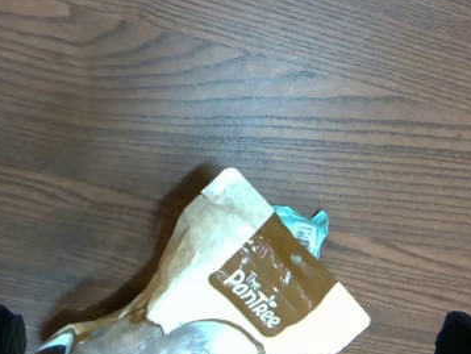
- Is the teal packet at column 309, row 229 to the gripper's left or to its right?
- Right
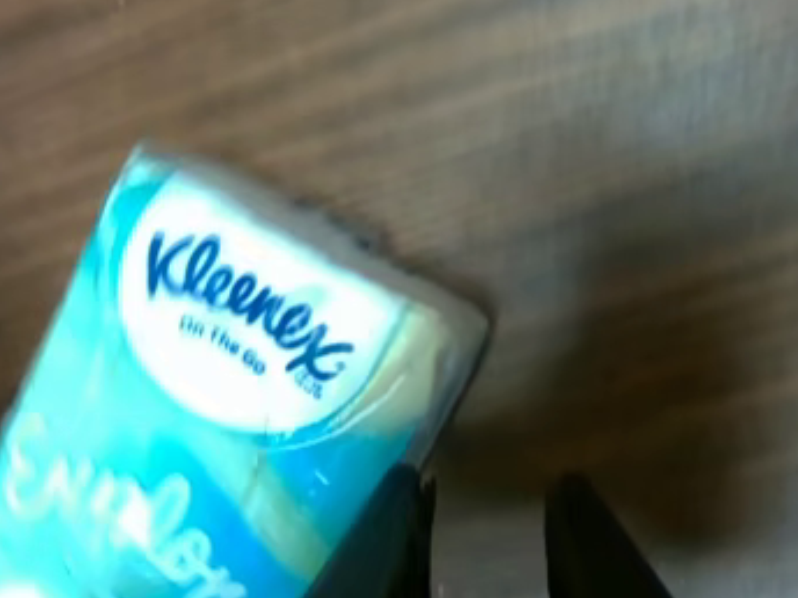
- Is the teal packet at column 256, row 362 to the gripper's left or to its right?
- Left
